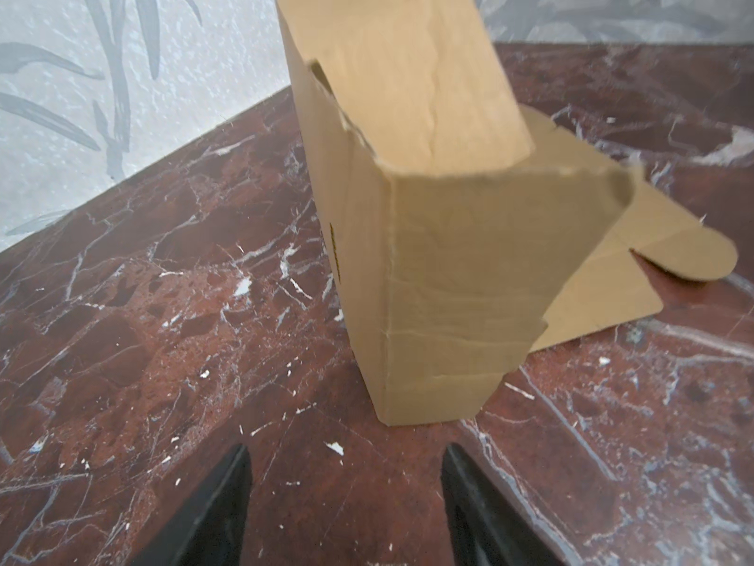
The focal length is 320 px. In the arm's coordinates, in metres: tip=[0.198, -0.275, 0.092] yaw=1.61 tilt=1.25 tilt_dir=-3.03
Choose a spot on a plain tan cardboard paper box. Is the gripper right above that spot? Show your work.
Plain tan cardboard paper box: pixel (485, 225)
Going straight down, the gripper lands at: (382, 524)
Offset right in the image ≈ 0.044 m
Offset up in the image ≈ 0.029 m
Image right, in the arm's axes = (cos(yaw), sin(yaw)) = (cos(1.61), sin(1.61)) = (-0.039, 0.999)
Image up, in the arm's axes = (-sin(yaw), cos(yaw)) = (-0.999, -0.039)
Move = offset right * image right + offset up * image up = 0.044 * (-0.039, 0.999) + 0.029 * (-0.999, -0.039) = (-0.031, 0.043) m
New position = tip + move = (0.198, -0.275) + (-0.031, 0.043) = (0.167, -0.232) m
Length of the move = sqrt((-0.031)^2 + 0.043^2) = 0.053 m
Lined up (within 0.02 m)? 0.053 >= 0.02, so no
